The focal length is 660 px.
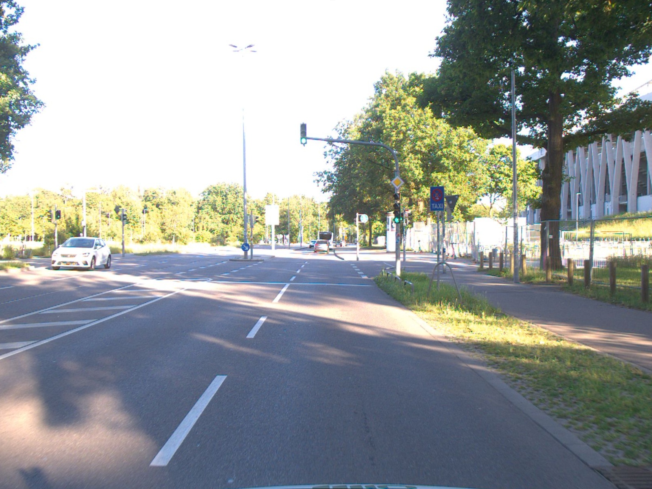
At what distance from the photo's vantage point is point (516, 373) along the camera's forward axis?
783cm

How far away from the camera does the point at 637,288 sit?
16.9m

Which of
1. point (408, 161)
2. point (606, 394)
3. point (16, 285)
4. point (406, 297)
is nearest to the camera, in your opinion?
point (606, 394)

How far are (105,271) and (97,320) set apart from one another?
1703 centimetres

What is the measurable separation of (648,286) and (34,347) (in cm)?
1572

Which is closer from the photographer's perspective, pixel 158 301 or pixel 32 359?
pixel 32 359

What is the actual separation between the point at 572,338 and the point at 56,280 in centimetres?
1780

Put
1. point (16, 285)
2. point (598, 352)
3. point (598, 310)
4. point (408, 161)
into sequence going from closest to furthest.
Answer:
point (598, 352), point (598, 310), point (16, 285), point (408, 161)

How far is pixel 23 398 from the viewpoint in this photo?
6296 mm

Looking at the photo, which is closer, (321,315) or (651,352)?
(651,352)

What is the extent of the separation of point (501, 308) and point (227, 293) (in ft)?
26.0

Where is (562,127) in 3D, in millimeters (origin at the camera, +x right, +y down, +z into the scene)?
(9189, -4336, 25507)

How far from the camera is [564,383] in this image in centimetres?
721

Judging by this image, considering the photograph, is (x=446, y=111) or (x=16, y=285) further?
(x=446, y=111)

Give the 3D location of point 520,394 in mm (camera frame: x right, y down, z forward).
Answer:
(2012, 1475, 6804)

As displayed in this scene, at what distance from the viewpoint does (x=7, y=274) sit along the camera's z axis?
24.7m

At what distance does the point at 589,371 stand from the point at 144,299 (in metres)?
11.6

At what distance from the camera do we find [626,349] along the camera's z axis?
30.0 ft

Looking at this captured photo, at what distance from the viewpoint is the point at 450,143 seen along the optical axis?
232 feet

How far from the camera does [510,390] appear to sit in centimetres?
704

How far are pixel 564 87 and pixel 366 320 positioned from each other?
15275 mm

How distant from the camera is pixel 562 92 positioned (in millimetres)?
25945

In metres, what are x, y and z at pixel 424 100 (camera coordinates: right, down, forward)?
(4.30, -5.96, 28.60)
